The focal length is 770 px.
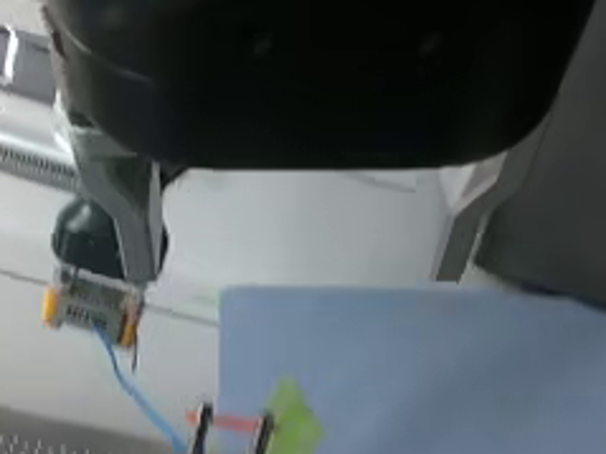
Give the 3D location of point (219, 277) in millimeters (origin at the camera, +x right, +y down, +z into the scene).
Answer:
(-148, 90, 1359)

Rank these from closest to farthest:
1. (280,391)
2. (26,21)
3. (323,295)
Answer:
(280,391), (323,295), (26,21)

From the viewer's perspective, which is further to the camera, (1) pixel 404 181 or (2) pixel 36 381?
(1) pixel 404 181

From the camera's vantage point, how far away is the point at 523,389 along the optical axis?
1.09m

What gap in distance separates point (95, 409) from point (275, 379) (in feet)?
0.96

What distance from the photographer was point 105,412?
1127 mm

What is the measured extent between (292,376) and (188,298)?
11.17 inches

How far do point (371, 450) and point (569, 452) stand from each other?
0.25 meters

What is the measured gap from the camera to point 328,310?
118.4 centimetres

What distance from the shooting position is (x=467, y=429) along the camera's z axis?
3.322 ft

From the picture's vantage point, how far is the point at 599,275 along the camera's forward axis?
1278 millimetres

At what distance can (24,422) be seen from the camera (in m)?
0.66

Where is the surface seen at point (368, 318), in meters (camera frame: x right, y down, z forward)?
(0.099, 0.139, 1.180)

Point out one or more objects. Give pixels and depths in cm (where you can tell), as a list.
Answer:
- clip post (259, 447): 31.7 cm
- cable (138, 396)
- held connector (92, 303)

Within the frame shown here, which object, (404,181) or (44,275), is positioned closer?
(44,275)

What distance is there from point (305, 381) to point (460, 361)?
0.23 metres

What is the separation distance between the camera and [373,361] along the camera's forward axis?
1.10 meters

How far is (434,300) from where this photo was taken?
123.8cm
